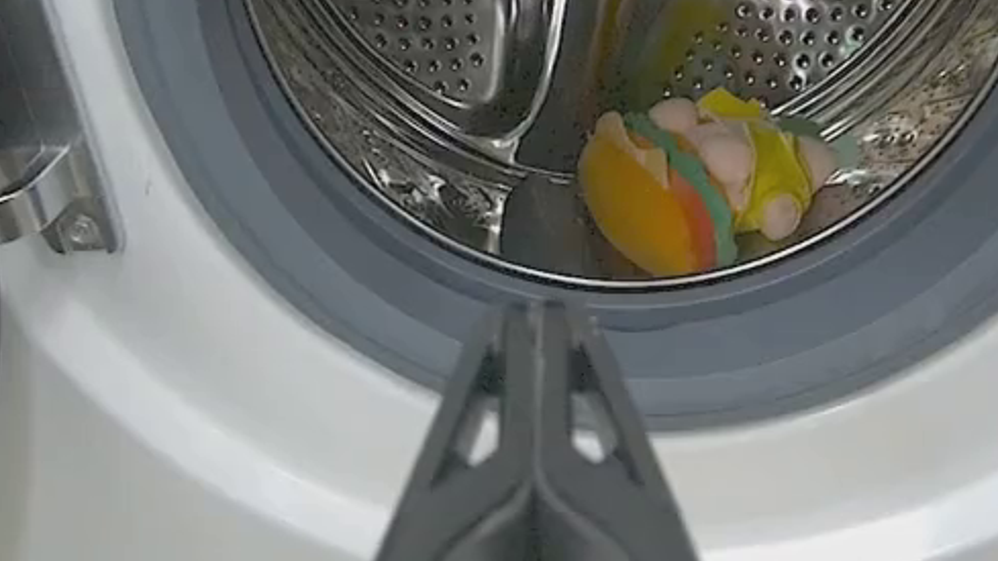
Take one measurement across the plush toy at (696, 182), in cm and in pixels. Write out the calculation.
Physical size ≈ 16.5 cm
Opposite edges: (590, 208), (833, 151)
Size in pixels = √((833 − 590)² + (208 − 151)²) = 250 px
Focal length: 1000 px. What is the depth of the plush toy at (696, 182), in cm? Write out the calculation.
Distance from the camera = focal length × physical size / size in pixels = 1000 × 16.5 / 250 = 66.0 cm
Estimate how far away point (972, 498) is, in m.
0.41
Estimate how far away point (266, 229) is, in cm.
36.0
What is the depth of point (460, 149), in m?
0.75
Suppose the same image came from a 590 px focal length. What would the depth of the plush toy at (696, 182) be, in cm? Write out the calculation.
Distance from the camera = focal length × physical size / size in pixels = 590 × 16.5 / 250 = 38.9 cm
